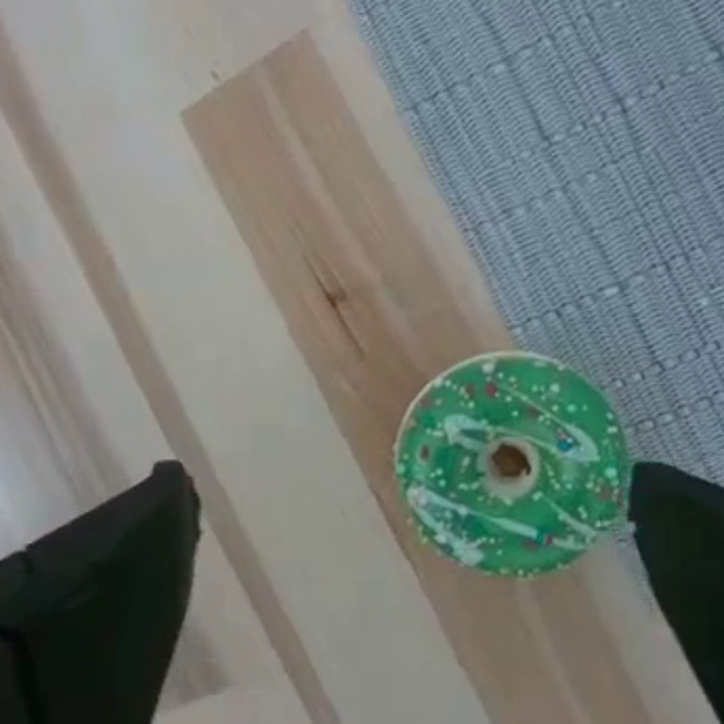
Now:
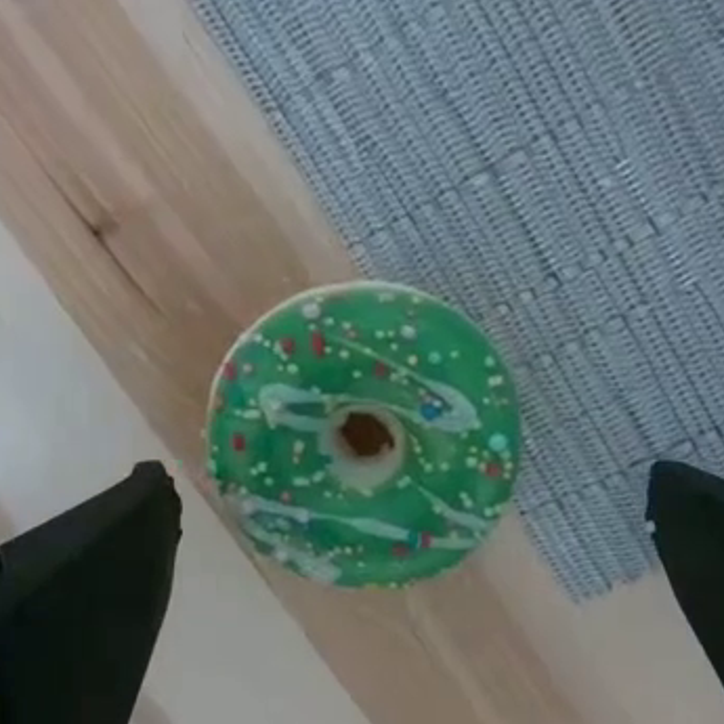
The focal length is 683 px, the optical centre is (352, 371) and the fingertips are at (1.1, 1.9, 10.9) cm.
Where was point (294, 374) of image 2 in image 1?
[472, 409]
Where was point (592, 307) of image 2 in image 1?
[686, 389]
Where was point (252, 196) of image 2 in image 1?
[446, 287]
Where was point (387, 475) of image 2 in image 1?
[524, 490]
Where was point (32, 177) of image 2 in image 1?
[294, 259]
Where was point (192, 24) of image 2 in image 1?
[421, 170]
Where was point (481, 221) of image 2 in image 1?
[609, 320]
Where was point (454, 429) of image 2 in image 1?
[579, 459]
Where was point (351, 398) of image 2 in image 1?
[506, 430]
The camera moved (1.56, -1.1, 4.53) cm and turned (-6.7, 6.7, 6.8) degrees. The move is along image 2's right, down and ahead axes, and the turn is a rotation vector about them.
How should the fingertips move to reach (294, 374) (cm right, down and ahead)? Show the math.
Match in image 1: (472, 409)
Lens distortion: small
Without the rotation = (472, 409) rotated by (6.7, -6.7, -6.8) degrees = (390, 320)
Parallax in x = 390 - 294 = 96 px
Pixels from centre = 390 - 352 = 38 px
Depth = (focal length · move right - pixels from centre · move ahead) / parallax = (683 · 1.56 - 38 · 4.53) / 96 = (1065.48 - 172.14) / 96 = 893.34 / 96 = 9.3 cm
Right of the camera = (x - centre x) · depth / focal length = (294 - 352) · 9.3 / 683 = -0.8 cm
Down from the camera = (y - centre y) · depth / focal length = (374 - 371) · 9.3 / 683 = 0.0 cm
From the fingertips = (right, down, depth) - fingertips = (-0.8, 0.0, 9.3) - (1.1, 1.9, 10.9) = (-1.9, -1.9, -1.6) cm
If I closed now, would that point be between the fingertips? no
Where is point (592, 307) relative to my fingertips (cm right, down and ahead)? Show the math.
Match in image 1: (686, 389)
Lens distortion: small
Without the rotation = (686, 389) rotated by (6.7, -6.7, -6.8) degrees = (589, 277)
Parallax in y = 277 - 307 = -30 px
Pixels from centre = 277 - 371 = -94 px
Depth = (focal length · move down - pixels from centre · move ahead) / parallax = (683 · (-1.1) - (-94) · 4.53) / (-30) = (-751.3 - (-425.82)) / (-30) = -325.48 / (-30) = 10.8 cm
Right of the camera = (x - centre x) · depth / focal length = (592 - 352) · 10.8 / 683 = 3.8 cm
Down from the camera = (y - centre y) · depth / focal length = (307 - 371) · 10.8 / 683 = -1.0 cm
From the fingertips = (right, down, depth) - fingertips = (3.8, -1.0, 10.8) - (1.1, 1.9, 10.9) = (2.7, -2.9, -0.1) cm
If I closed now, would that point be between the fingertips? no
